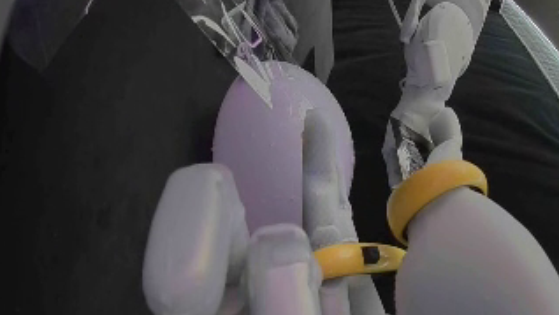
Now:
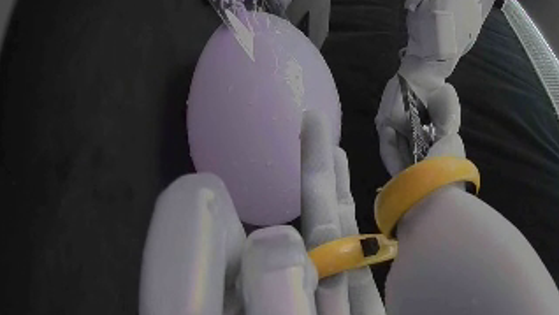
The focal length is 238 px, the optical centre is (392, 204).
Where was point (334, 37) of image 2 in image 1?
[339, 66]
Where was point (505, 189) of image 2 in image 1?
[516, 188]
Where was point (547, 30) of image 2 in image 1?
[546, 26]
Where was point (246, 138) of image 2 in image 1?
[270, 176]
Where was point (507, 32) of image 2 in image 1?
[506, 34]
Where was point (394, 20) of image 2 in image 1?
[395, 40]
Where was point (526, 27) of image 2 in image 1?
[525, 26]
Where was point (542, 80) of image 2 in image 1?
[546, 76]
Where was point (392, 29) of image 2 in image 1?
[394, 49]
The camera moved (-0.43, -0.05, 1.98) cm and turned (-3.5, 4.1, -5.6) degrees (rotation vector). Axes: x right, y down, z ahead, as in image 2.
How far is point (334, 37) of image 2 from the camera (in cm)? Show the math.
Same point in image 1: (339, 66)
Lens distortion: too large to triangulate
Depth ≈ 122.4 cm
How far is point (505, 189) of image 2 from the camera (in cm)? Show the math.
Same point in image 1: (516, 188)
Lens distortion: too large to triangulate
Depth ≈ 108.5 cm
